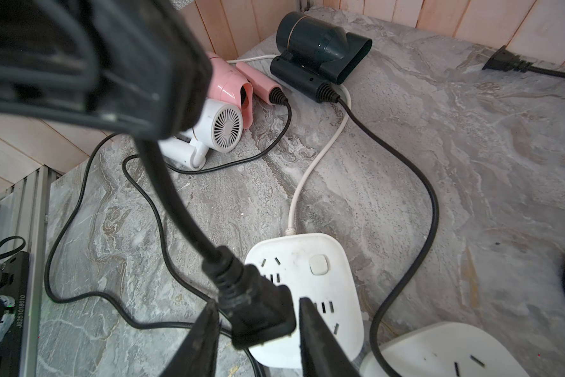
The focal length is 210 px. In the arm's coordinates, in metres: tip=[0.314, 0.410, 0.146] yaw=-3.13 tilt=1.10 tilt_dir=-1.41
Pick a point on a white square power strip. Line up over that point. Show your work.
White square power strip: pixel (318, 265)
Spot straight below the gripper: (261, 310)
Offset right in the image ≈ 0.027 m
Offset up in the image ≈ 0.044 m
Image right, in the arm's axes = (cos(yaw), sin(yaw)) = (cos(-3.13), sin(-3.13)) = (-1.000, -0.012)
Image up, in the arm's axes = (-sin(yaw), cos(yaw)) = (0.012, -1.000)
Move = offset right × image right + offset up × image up = 0.027 × (-1.000, -0.012) + 0.044 × (0.012, -1.000) = (-0.026, -0.044) m
Goal = tip + move = (0.314, 0.410) + (-0.026, -0.044) = (0.288, 0.366) m
Length of the move = √((-0.026)² + (-0.044)²) = 0.051 m
Lined up before moving (within 0.02 m)? 0.051 ≥ 0.02, so no
